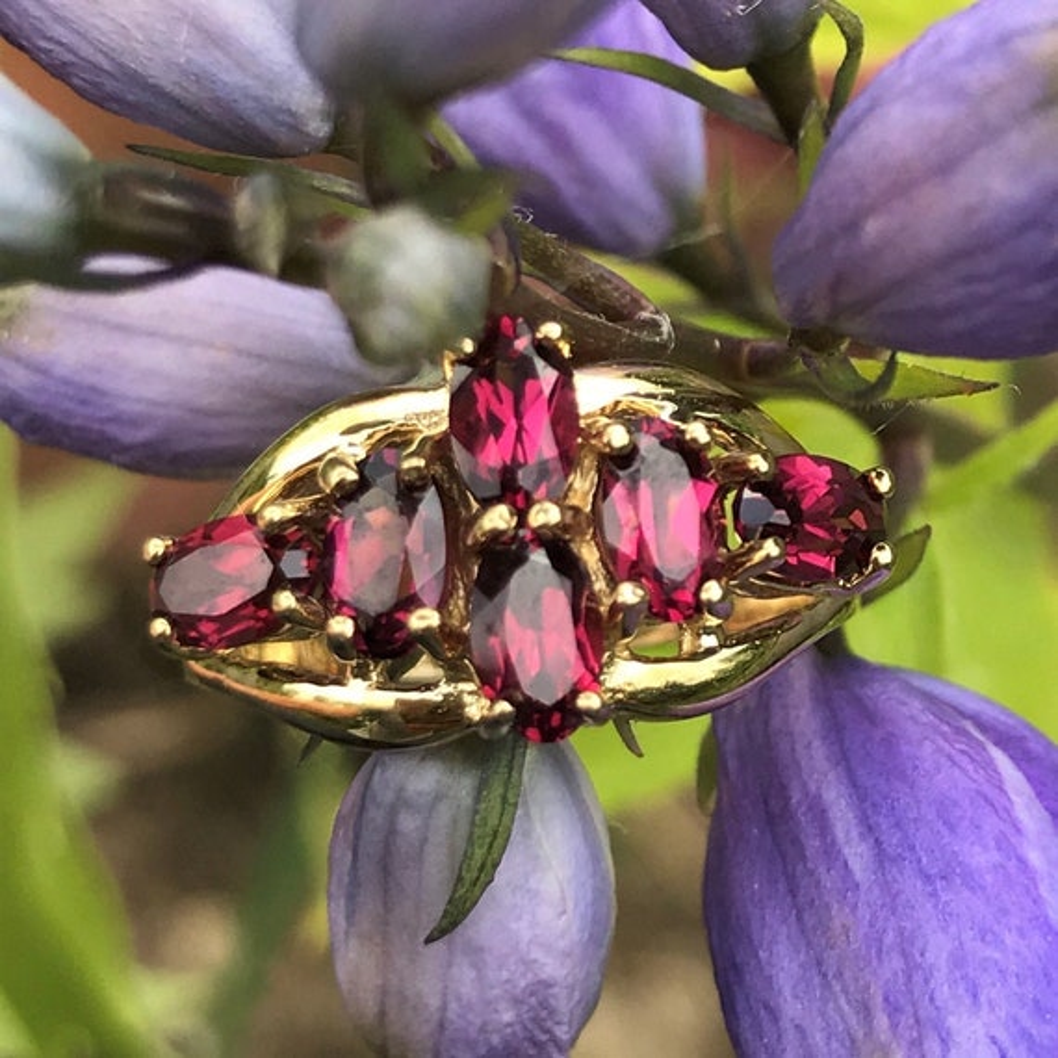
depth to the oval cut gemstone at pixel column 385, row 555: 0.06 m
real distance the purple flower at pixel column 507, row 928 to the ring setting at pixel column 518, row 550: 0.02 m
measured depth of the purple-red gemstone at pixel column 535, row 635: 0.06 m
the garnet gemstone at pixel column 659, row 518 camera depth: 0.06 m
